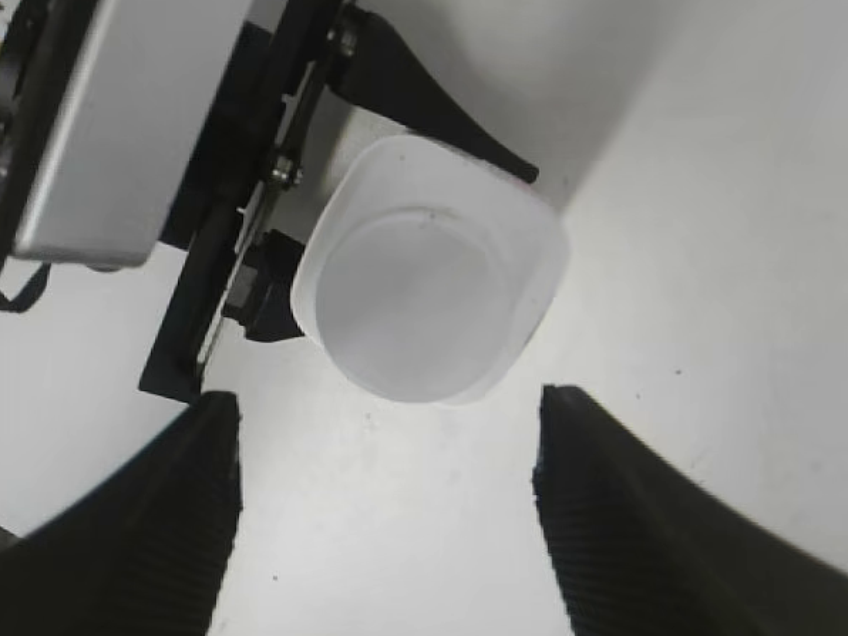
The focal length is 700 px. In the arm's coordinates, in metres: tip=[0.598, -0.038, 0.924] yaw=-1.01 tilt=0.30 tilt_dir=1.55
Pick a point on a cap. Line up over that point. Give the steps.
Cap: pixel (409, 299)
Where the gripper would land: (409, 404)
Offset right in the image ≈ -0.001 m
Offset up in the image ≈ 0.021 m
Image right, in the arm's axes = (cos(yaw), sin(yaw)) = (cos(-1.01), sin(-1.01)) = (0.532, -0.847)
Image up, in the arm's axes = (-sin(yaw), cos(yaw)) = (0.847, 0.532)
Move = offset right × image right + offset up × image up = -0.001 × (0.532, -0.847) + 0.021 × (0.847, 0.532) = (0.017, 0.012) m
Target = tip + move = (0.598, -0.038) + (0.017, 0.012) = (0.615, -0.026) m
Distance to move = √(0.017² + 0.012²) = 0.021 m
Lined up before moving (within 0.02 m)? 0.021 ≥ 0.02, so no
